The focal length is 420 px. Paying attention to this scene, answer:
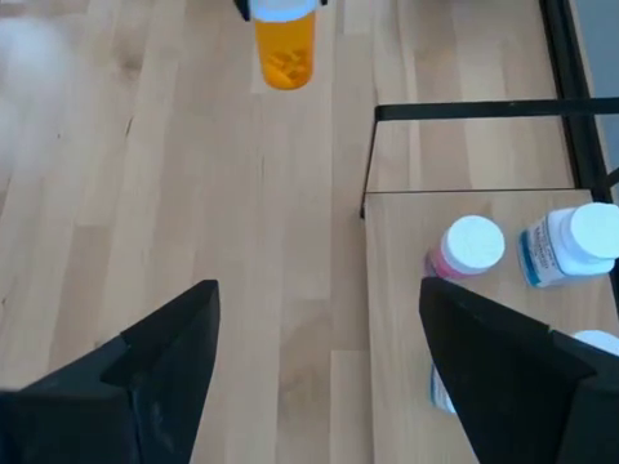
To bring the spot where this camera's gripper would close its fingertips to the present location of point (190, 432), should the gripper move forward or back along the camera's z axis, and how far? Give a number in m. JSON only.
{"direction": "back", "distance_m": 0.029}

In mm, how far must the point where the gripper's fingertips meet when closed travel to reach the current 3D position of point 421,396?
263

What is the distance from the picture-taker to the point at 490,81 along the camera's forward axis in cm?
47.3

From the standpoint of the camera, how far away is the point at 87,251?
43.7 centimetres

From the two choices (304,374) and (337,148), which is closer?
(304,374)

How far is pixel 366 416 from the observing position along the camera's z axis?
37.3 centimetres

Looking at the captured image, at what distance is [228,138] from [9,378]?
0.34 metres

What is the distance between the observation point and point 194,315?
0.08 metres

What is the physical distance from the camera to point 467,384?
8.7 centimetres

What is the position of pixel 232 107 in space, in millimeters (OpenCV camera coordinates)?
(-90, -145, 483)

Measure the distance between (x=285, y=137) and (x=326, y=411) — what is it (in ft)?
0.93

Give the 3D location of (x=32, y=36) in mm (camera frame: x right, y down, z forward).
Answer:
(-373, -264, 538)

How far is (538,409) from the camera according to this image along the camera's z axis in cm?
6.8

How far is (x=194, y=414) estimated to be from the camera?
0.08 m

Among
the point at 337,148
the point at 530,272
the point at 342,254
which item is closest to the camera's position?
the point at 530,272

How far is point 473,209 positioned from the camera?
38.1 centimetres

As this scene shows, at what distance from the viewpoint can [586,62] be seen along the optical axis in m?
0.46

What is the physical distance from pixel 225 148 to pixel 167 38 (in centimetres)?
18.5

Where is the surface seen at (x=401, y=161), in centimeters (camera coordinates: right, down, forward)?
(9.7, -7.4, 44.9)

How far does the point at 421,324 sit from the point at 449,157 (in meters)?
0.19

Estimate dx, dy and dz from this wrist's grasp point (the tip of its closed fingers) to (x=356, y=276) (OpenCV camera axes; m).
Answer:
(0.041, 0.025, 0.304)

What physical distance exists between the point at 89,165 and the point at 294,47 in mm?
315

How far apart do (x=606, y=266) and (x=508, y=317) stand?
26.6 cm

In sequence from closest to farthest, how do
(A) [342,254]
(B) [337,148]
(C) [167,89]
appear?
(A) [342,254] < (B) [337,148] < (C) [167,89]

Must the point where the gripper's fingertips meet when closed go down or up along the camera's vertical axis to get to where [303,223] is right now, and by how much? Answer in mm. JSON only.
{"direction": "up", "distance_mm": 27}

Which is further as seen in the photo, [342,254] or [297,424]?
[342,254]

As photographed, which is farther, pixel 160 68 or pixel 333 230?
pixel 160 68
